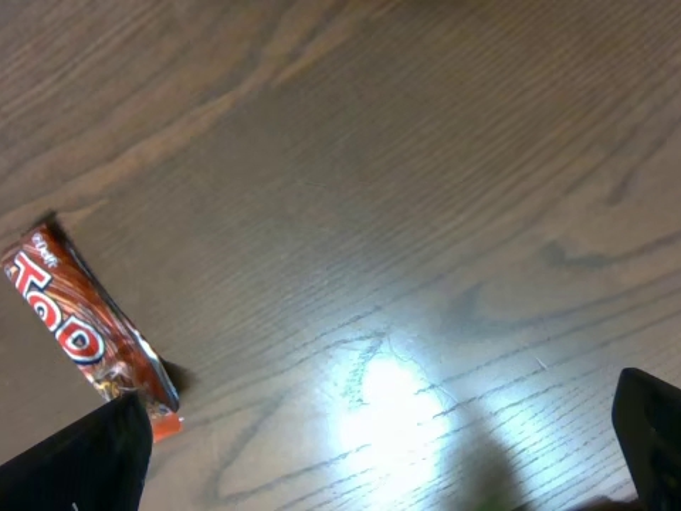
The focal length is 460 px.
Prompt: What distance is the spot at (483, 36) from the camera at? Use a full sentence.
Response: Relative to the camera, the spot at (483, 36) sits at a depth of 11.0 inches.

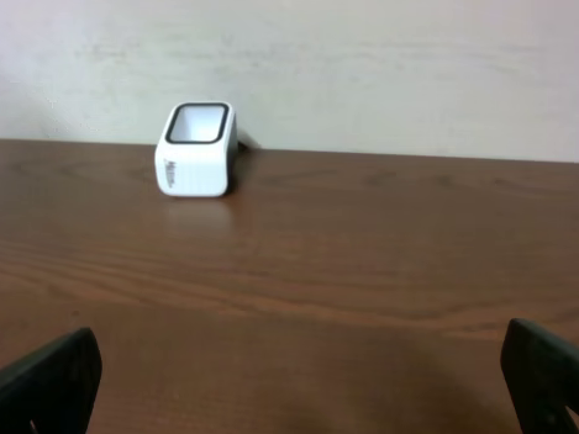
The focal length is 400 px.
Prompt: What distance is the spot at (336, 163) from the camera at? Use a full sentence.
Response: Relative to the camera, the spot at (336, 163) sits at a depth of 22.5 inches.

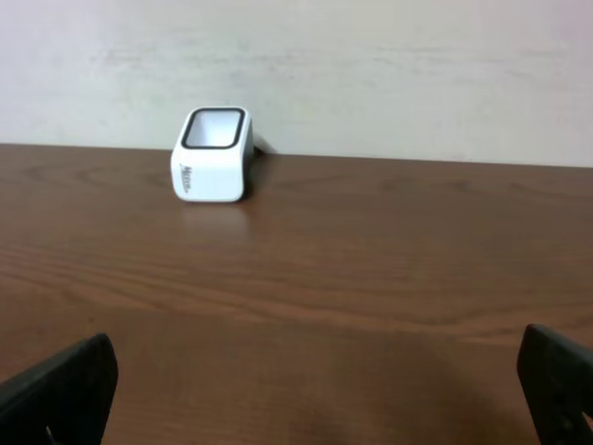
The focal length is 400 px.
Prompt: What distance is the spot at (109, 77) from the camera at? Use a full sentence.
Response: Relative to the camera, the spot at (109, 77) sits at a depth of 23.6 inches.

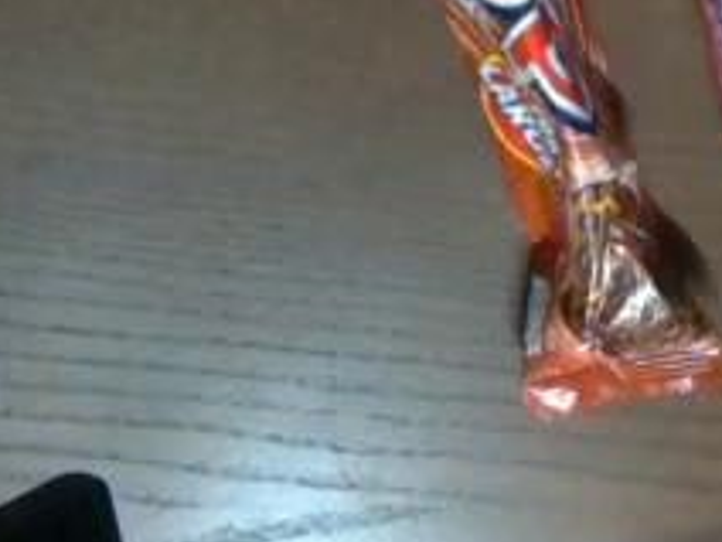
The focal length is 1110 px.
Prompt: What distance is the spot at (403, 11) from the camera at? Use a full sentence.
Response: Relative to the camera, the spot at (403, 11) sits at a depth of 10.4 inches.

